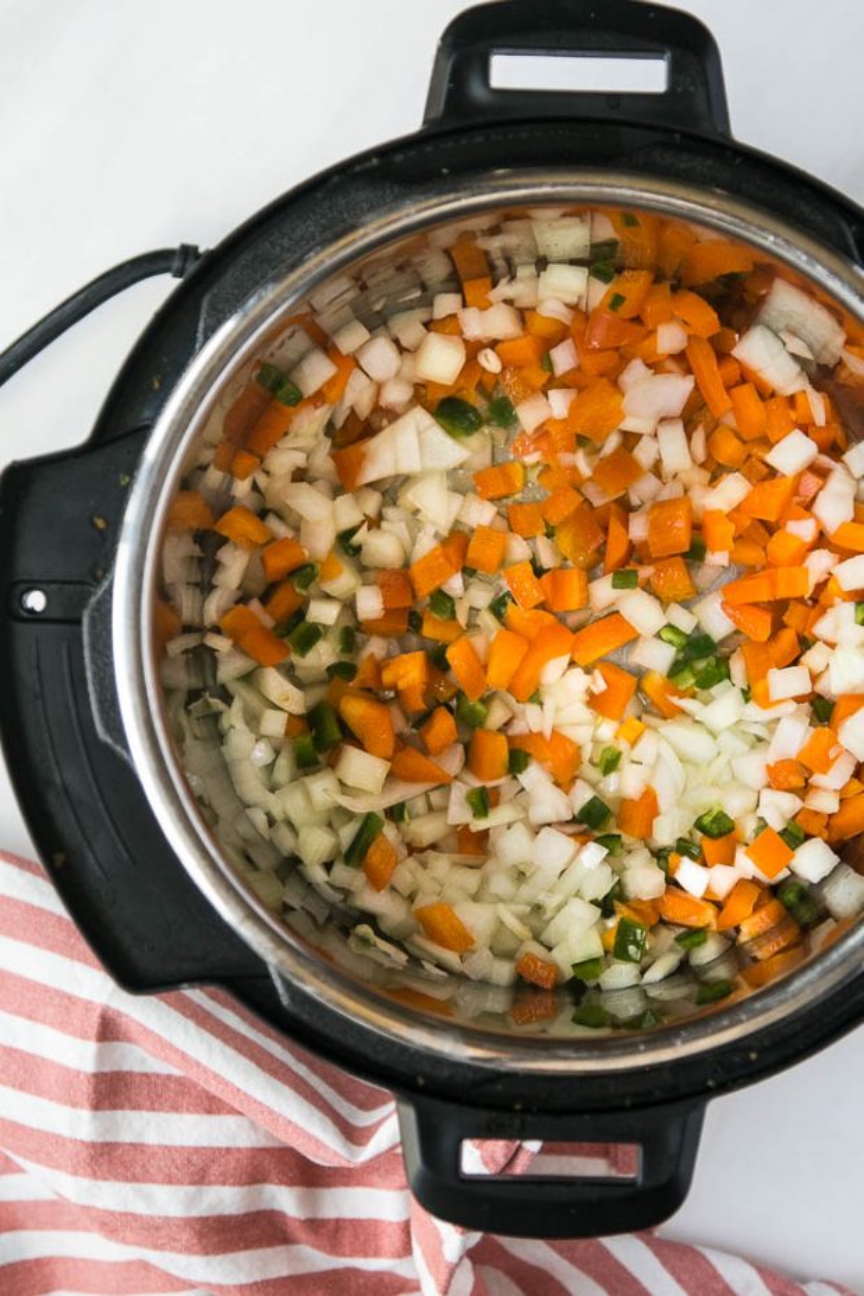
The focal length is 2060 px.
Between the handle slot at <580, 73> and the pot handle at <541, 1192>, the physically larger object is the pot handle.
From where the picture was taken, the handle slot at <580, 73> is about 23.8 in away.
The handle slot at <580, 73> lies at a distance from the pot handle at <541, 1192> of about 12.5 in.
